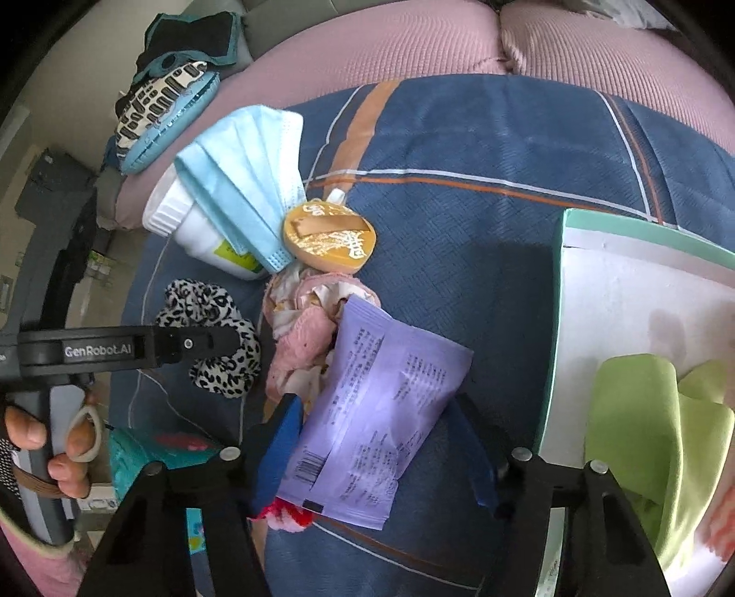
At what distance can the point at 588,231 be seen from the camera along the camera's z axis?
93 millimetres

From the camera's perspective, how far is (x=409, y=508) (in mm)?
116

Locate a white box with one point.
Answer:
(619, 294)

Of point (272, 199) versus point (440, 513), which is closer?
point (440, 513)

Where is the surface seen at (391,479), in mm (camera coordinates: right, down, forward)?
(9, 71, 115)

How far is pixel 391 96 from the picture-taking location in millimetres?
189

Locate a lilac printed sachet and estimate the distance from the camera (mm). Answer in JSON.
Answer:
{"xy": [381, 404], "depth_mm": 113}

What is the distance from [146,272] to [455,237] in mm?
366

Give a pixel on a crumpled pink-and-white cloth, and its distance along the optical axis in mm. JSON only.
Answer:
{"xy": [302, 335], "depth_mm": 134}

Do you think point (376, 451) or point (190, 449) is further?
point (190, 449)

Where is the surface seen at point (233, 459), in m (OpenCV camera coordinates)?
(-0.042, 0.041, 0.070)

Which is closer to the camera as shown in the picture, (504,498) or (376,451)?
(504,498)

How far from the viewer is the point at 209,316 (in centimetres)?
16.1

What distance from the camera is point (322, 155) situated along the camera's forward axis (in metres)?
0.195

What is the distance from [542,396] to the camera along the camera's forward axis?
10.6 cm

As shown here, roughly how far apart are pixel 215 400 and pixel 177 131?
82.8cm

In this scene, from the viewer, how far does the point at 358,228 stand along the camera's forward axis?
14.9cm

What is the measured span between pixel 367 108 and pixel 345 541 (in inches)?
12.50

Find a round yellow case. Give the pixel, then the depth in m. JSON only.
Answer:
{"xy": [331, 239], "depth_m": 0.137}

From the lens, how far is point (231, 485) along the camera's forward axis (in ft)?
0.200
